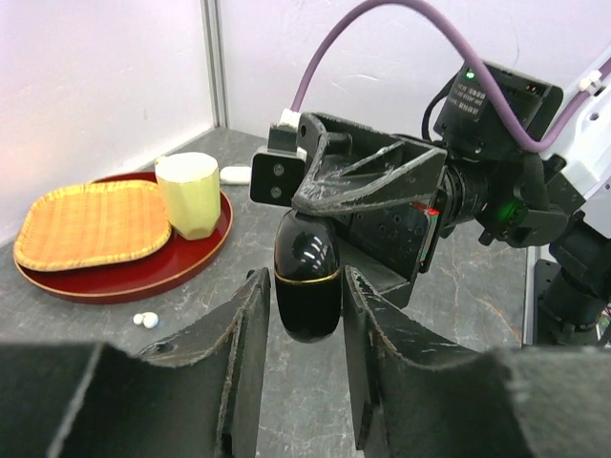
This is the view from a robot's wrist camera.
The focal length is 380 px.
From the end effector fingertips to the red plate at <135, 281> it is 41.4 cm.
